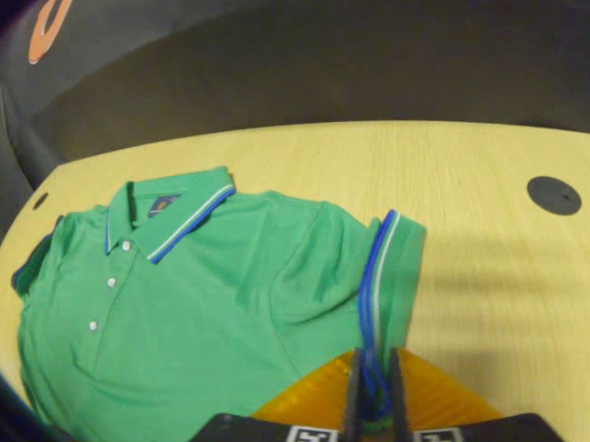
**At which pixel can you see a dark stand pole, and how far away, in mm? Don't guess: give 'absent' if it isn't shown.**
absent

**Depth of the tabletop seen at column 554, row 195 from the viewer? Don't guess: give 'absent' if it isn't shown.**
172 millimetres

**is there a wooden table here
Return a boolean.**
true

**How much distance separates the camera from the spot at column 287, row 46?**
258 millimetres

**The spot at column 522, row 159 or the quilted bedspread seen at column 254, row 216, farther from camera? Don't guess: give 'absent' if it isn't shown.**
absent

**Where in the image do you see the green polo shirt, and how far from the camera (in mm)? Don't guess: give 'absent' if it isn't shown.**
column 204, row 294, 195 millimetres

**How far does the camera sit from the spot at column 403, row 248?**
177 millimetres

